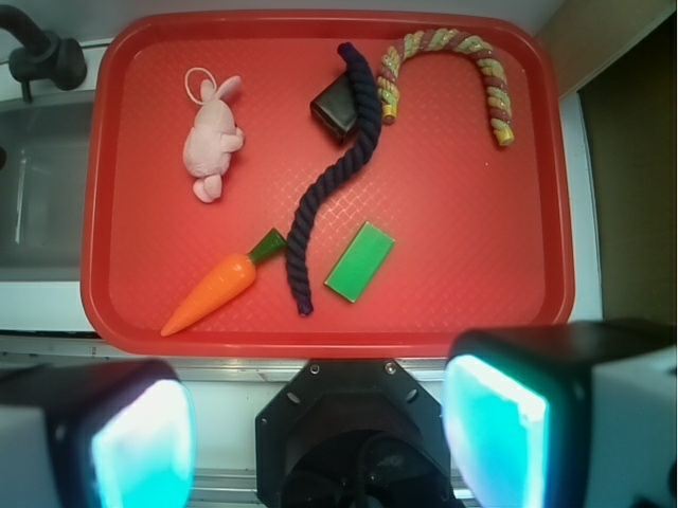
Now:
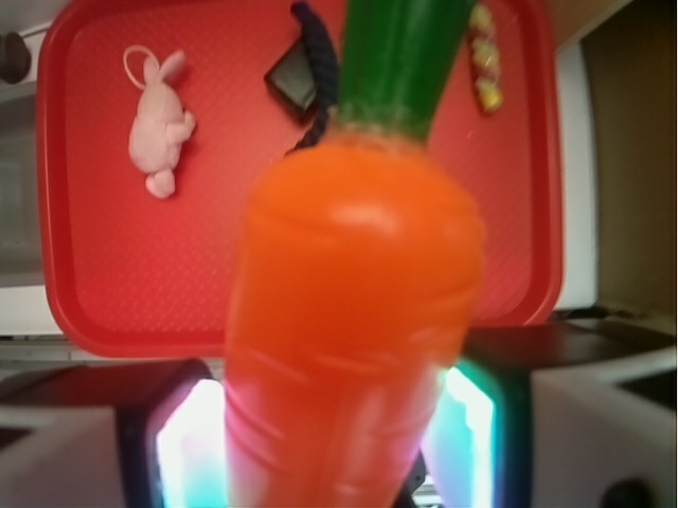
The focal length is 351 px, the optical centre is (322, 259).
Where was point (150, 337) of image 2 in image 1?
[180, 335]
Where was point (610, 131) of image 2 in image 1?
[607, 166]
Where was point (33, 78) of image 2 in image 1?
[88, 87]
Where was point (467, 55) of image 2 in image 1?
[484, 99]
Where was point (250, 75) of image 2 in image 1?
[295, 103]
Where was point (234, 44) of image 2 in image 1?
[283, 76]
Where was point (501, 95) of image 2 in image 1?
[513, 133]
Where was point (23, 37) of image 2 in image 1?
[82, 47]
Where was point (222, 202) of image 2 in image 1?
[263, 211]
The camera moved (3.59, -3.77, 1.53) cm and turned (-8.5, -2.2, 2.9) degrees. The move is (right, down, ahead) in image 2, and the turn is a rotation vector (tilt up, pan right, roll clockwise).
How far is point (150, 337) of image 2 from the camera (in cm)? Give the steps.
Match in image 1: (180, 335)
Lens distortion: small
Corrected for the turn = (180, 335) rotated by (8.5, 2.2, -2.9) degrees = (201, 288)
Shift in x = 201 − 150 = 51 px
Pixels from centre = 201 − 322 = -121 px
Depth = (focal length × move right − pixels from centre × move ahead) ÷ shift = (351 × 3.59 − (-121) × 1.53) ÷ 51 = (1260.09 − (-185.13)) ÷ 51 = 1445.22 ÷ 51 = 28.3 cm
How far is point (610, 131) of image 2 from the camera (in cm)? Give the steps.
Match in image 1: (607, 166)
Lens distortion: too large to triangulate
Depth ≈ 24.6 cm
